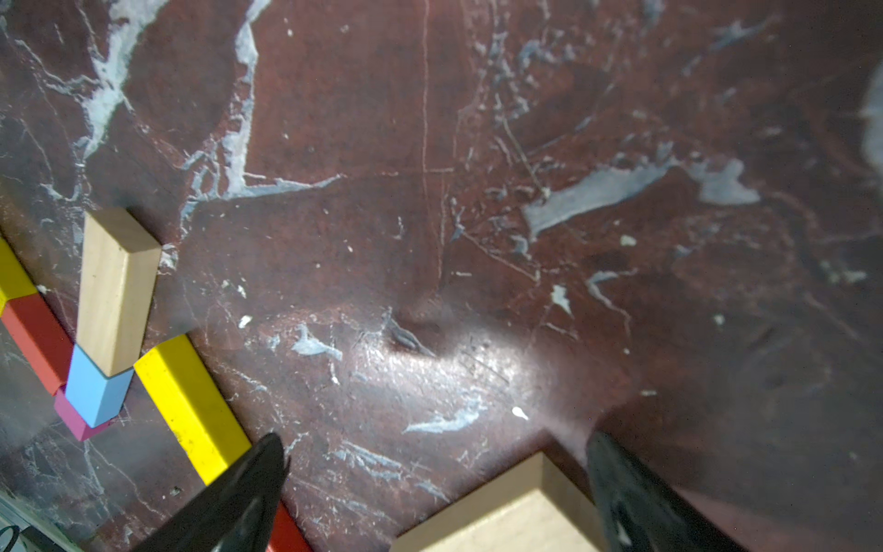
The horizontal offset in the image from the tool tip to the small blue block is 0.204 meters left.
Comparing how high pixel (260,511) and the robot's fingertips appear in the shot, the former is lower.
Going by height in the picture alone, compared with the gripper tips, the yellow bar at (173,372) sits higher.
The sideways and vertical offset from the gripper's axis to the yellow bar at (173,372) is 0.128 meters left and 0.021 meters down.
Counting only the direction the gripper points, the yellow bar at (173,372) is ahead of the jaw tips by 0.050 meters.
